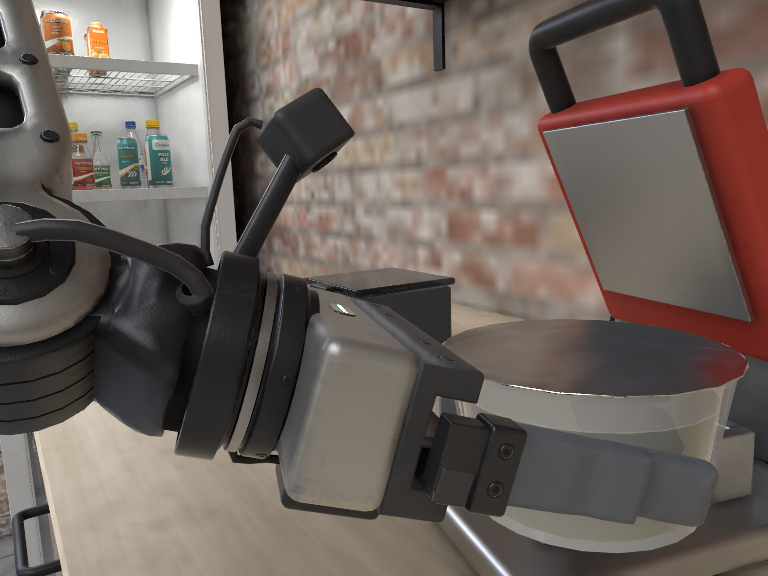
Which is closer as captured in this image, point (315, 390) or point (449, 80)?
point (315, 390)

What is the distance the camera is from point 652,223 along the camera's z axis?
0.384 metres

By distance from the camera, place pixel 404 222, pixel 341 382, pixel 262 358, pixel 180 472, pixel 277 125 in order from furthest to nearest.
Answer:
pixel 404 222 → pixel 180 472 → pixel 277 125 → pixel 262 358 → pixel 341 382

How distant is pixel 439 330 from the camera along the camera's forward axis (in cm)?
70.6

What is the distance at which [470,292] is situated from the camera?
3.429 feet

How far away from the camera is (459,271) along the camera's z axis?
1.064 m

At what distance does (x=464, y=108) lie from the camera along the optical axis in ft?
3.297

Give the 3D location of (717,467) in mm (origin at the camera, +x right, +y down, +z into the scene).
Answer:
(187, 101, 353)

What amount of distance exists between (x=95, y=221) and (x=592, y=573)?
267mm

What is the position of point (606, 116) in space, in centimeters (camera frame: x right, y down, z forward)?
(13.4, -10.3, 37.8)

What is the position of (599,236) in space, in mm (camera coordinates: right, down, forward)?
(151, -36, 441)

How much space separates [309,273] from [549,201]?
32.15 inches

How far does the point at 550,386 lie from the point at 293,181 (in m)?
0.112

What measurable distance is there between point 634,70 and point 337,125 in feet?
2.086

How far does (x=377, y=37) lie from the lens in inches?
46.97

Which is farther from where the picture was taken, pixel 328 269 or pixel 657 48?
pixel 328 269

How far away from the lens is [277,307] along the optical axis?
19.9 cm

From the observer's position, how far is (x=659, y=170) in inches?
13.98

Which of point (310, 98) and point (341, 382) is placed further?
point (310, 98)

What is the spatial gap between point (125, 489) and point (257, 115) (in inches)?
57.09

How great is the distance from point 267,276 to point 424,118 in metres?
0.942

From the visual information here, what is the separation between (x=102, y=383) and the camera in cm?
20.1

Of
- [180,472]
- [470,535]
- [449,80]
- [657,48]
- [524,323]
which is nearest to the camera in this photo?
[524,323]
